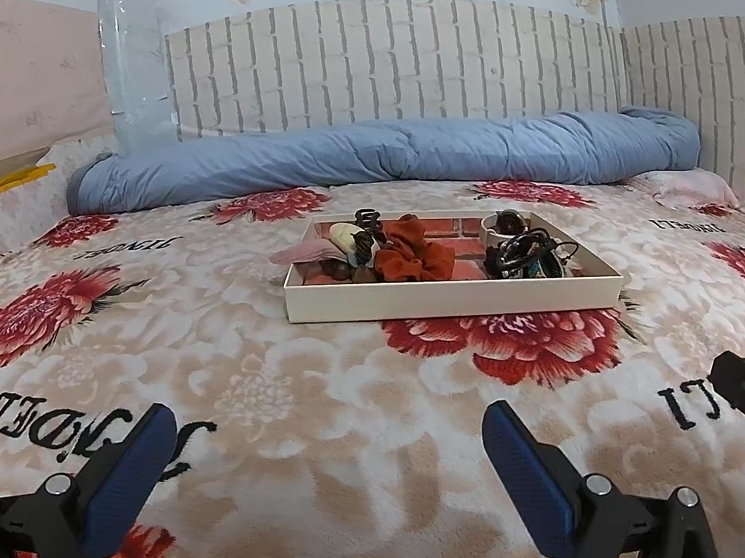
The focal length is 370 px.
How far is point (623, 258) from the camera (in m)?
0.383
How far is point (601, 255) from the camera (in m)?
0.402
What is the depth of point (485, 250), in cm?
44.3
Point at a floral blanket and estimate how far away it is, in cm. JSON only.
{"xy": [332, 540], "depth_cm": 14.8}
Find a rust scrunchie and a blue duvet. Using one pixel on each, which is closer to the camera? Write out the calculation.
Rust scrunchie: at (409, 256), depth ≈ 36.0 cm
Blue duvet: at (590, 148), depth ≈ 74.7 cm
Depths: 36.0 < 74.7
Answer: rust scrunchie
